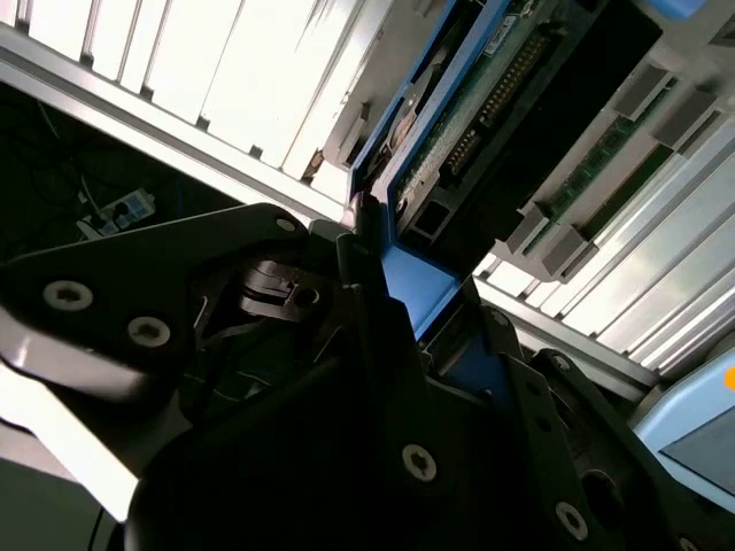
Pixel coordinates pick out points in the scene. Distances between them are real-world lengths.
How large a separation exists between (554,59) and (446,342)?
7.7 centimetres

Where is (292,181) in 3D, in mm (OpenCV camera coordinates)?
(-54, -66, 331)

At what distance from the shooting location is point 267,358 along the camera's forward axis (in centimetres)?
148.8

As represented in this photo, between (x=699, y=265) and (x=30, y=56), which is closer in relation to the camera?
(x=30, y=56)

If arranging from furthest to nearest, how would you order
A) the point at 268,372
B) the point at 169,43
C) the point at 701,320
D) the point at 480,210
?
the point at 268,372
the point at 701,320
the point at 169,43
the point at 480,210

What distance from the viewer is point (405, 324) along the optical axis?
0.093 metres

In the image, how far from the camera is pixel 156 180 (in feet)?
3.944

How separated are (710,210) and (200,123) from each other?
1.224ft

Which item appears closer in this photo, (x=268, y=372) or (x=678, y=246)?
(x=678, y=246)

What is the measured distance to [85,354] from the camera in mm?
61

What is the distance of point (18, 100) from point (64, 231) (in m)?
0.352

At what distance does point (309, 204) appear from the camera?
0.340 m

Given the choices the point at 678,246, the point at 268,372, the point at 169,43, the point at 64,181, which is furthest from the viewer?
the point at 268,372

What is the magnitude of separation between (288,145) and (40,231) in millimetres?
1300

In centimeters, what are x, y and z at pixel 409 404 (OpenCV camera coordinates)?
(0.7, 2.1, 7.4)

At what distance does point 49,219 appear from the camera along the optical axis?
126.1 cm

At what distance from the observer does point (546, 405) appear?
0.297 feet

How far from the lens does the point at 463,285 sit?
5.43 inches

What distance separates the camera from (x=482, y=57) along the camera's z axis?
0.127 meters

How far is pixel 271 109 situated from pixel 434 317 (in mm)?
228

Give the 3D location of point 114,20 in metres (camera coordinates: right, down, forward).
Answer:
(-0.156, -0.157, 0.279)

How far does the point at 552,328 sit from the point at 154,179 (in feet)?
3.698

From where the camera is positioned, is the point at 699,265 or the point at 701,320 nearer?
the point at 699,265
